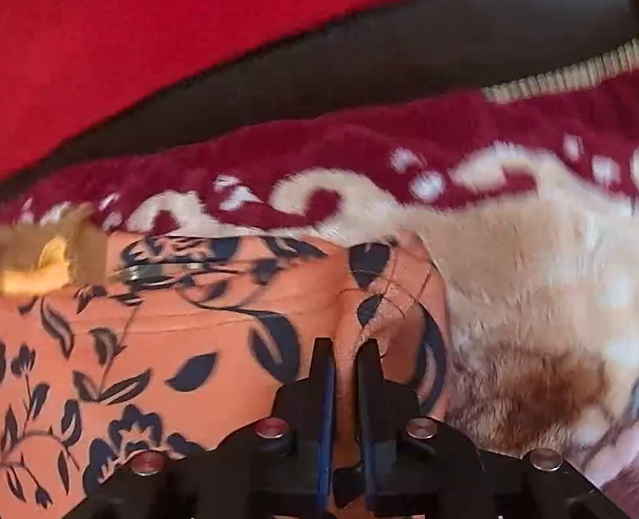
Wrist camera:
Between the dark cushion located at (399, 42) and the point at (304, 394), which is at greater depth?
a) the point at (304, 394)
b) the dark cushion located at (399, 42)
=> b)
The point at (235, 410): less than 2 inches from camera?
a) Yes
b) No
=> b)
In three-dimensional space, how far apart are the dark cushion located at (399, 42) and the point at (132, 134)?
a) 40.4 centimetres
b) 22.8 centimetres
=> b)
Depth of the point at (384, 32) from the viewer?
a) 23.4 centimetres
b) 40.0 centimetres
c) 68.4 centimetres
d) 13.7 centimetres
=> a)
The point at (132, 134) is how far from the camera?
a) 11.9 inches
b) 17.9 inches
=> a)
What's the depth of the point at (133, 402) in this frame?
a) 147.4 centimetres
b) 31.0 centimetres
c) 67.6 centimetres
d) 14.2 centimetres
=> d)
